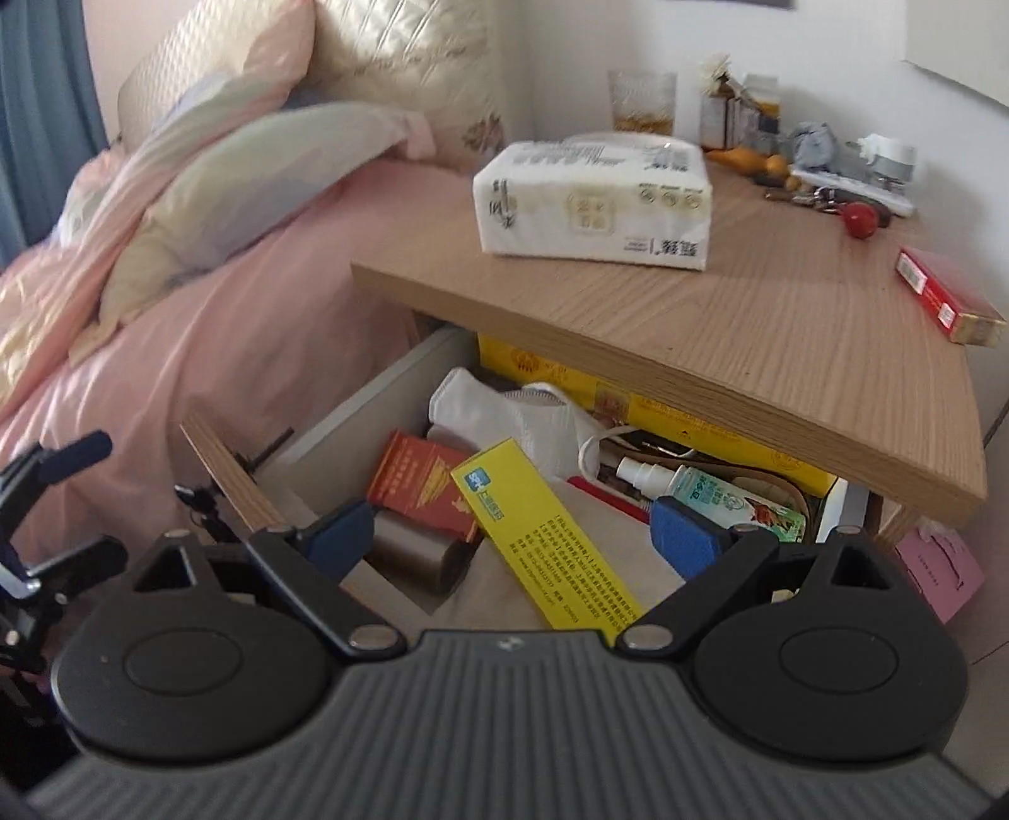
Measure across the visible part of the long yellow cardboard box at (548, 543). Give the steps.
Real span ≈ 4.0 cm
Edges: (512, 571), (576, 522)
Apparent span = √((576 − 512)² + (571 − 522)²) = 81 px
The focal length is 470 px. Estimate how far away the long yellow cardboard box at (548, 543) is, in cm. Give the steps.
Distance from the camera = focal length × real span / apparent span = 470 × 4.0 / 81 = 23.2 cm
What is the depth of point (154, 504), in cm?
27.9
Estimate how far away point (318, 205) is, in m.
0.455
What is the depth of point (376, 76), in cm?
53.3
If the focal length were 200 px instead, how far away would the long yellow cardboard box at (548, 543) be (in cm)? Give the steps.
Distance from the camera = focal length × real span / apparent span = 200 × 4.0 / 81 = 9.9 cm
